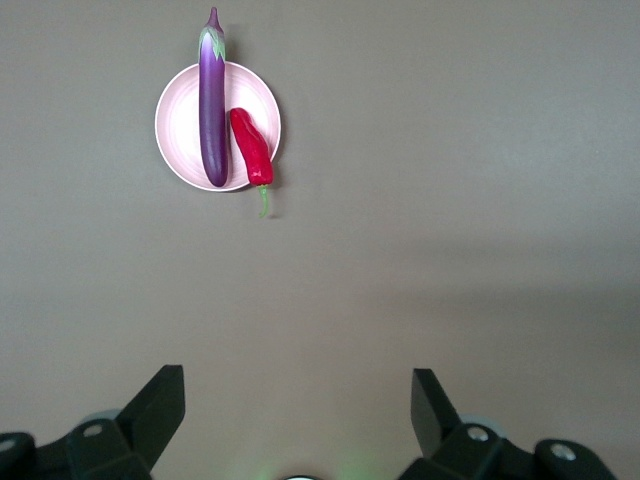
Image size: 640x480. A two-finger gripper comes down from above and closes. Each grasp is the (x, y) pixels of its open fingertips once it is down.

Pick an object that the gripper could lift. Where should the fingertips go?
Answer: [[235, 153], [272, 138]]

